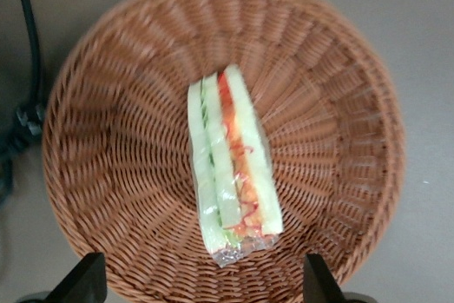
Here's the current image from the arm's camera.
How far forward of the tool tip is the sandwich at (x=232, y=165), along the tool axis? Answer in a sentence. That'd be 2.8 inches.
How much up or down, in end-effector terms, separates the jaws' aim from the sandwich at (x=232, y=165)? Answer in a sentence. Jog 1.2 inches up.
Where does the sandwich at (x=232, y=165) sit laterally compared with the fingertips? Answer in a sentence. That's 0.5 inches to the right.
